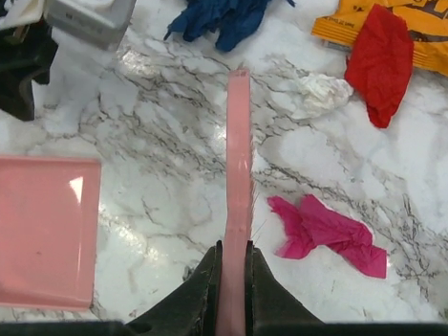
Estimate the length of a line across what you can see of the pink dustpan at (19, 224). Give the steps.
Real span ≈ 14.2 cm
Edges: (15, 305), (24, 157)
Span in pixels = sqrt((24 - 15)^2 + (305 - 157)^2) = 148 px
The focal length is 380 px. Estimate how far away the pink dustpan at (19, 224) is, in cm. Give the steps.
Distance from the camera = focal length * real span / span in pixels = 380 * 14.2 / 148 = 36.5 cm
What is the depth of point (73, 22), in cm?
20.6
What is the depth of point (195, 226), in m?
0.355
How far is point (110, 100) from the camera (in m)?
0.362
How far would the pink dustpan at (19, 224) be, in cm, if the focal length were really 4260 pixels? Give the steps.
Distance from the camera = focal length * real span / span in pixels = 4260 * 14.2 / 148 = 408.7 cm
